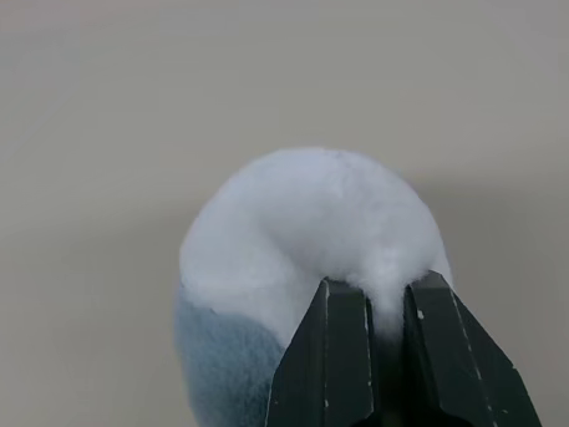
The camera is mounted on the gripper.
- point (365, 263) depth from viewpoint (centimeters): 8.3
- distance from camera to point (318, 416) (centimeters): 6.1
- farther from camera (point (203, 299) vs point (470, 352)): point (203, 299)
